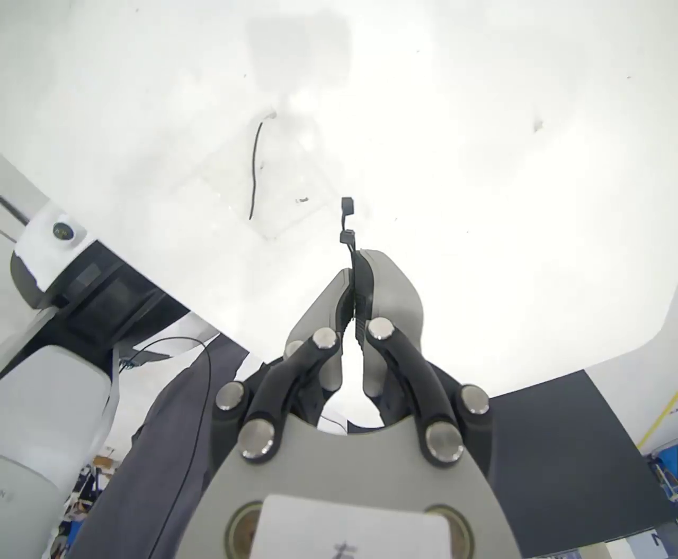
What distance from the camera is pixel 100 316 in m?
0.71

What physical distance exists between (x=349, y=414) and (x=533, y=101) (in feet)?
1.79

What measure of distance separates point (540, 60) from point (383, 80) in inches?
4.36

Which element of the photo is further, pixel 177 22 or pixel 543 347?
pixel 543 347

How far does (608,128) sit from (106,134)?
0.41 meters

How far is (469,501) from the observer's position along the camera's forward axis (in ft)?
0.16

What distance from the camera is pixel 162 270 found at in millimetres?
273

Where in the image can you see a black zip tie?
(348,236)

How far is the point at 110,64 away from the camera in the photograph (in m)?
0.16

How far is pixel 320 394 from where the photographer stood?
85 mm

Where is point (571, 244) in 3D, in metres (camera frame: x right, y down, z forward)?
(0.237, -0.024, 0.270)

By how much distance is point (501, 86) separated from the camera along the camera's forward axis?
182mm

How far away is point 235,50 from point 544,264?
35.2 cm

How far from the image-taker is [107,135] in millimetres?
188

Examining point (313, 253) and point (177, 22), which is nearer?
point (177, 22)

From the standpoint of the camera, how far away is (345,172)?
0.714 ft

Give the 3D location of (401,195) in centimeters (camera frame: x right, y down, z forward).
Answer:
(4.8, -6.5, 23.2)

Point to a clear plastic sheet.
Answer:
(295, 210)

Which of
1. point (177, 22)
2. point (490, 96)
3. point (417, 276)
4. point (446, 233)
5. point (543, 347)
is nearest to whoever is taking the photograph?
point (177, 22)
